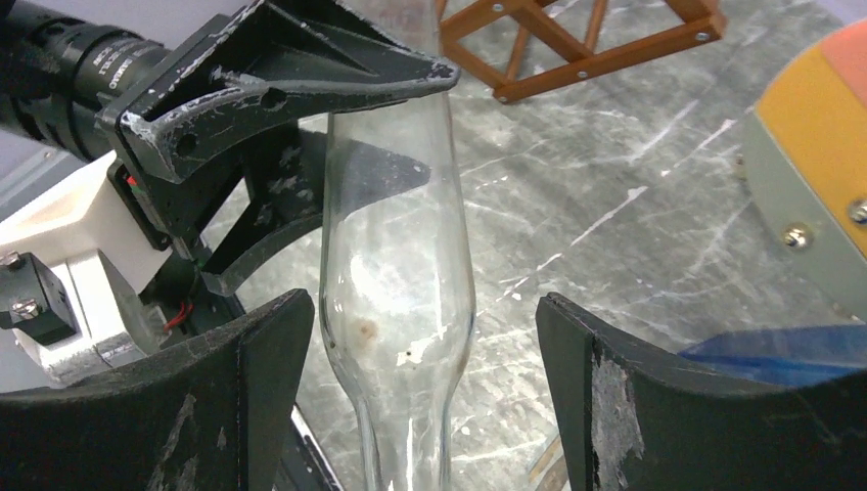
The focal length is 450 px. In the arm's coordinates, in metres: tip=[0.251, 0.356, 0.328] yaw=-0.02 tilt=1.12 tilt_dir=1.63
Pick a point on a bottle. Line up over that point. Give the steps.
Bottle: at (396, 283)
Going straight down, the gripper lands at: (429, 302)
Offset right in the image ≈ -0.012 m
Offset up in the image ≈ 0.007 m
Image right, in the arm's axes = (cos(yaw), sin(yaw)) = (cos(-0.02), sin(-0.02)) = (1.000, -0.020)
Image up, in the arm's axes = (-sin(yaw), cos(yaw)) = (0.020, 1.000)
Move = offset right · image right + offset up · image up = -0.012 · (1.000, -0.020) + 0.007 · (0.020, 1.000) = (-0.012, 0.007) m
New position = tip + move = (0.251, 0.356) + (-0.012, 0.007) = (0.239, 0.363) m
Length of the move = √((-0.012)² + 0.007²) = 0.014 m
Already lined up (within 0.02 m)? 0.014 < 0.02, so yes
